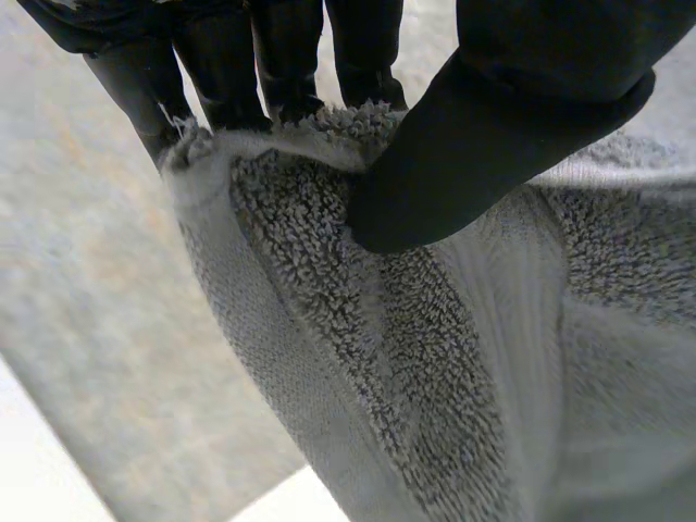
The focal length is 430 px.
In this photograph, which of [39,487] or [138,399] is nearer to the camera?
[39,487]

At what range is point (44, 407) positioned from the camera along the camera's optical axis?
58.2 centimetres

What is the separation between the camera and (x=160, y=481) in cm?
61.9

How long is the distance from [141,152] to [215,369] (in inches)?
13.27

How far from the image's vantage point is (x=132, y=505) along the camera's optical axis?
60.9cm

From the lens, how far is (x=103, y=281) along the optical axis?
1.986ft

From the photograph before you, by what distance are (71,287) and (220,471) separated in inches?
13.56

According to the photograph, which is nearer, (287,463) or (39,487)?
(39,487)

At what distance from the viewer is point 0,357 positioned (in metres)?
0.574

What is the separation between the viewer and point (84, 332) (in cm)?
59.9

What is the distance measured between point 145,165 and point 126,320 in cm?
22.6

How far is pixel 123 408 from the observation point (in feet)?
1.997

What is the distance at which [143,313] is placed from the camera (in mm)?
617

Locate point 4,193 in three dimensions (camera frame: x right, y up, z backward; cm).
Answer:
(-47.1, 9.8, -57.8)

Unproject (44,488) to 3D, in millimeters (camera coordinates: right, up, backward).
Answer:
(-376, -277, -522)

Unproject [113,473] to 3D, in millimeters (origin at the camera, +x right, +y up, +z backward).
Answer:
(-336, -299, -604)

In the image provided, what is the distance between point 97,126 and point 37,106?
0.079 m

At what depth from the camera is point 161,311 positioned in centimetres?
62.3

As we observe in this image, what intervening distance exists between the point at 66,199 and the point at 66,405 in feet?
0.947

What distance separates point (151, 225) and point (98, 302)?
0.433ft
